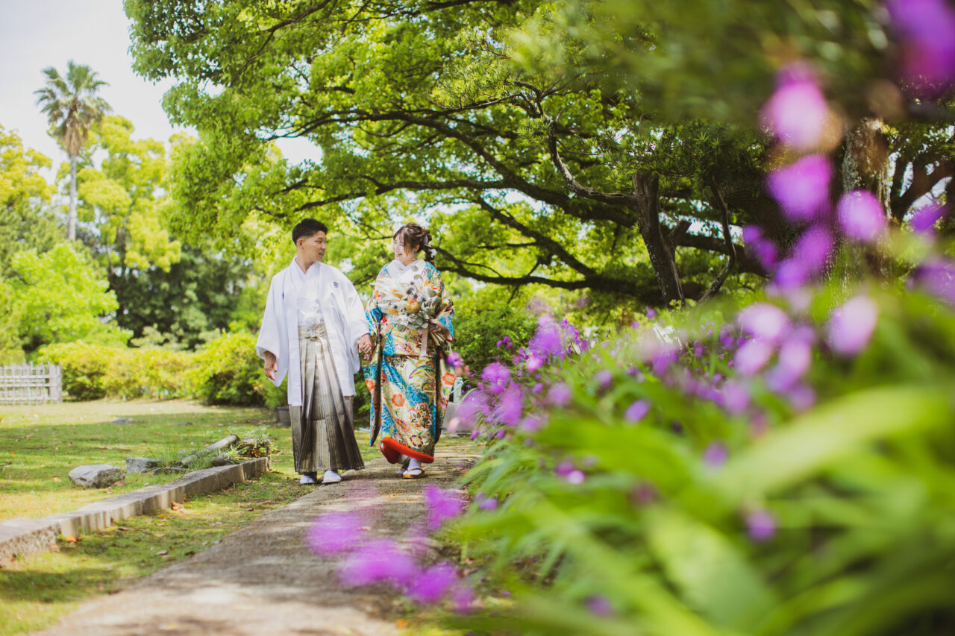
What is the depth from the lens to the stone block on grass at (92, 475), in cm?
438.3
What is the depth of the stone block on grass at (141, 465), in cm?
496.1
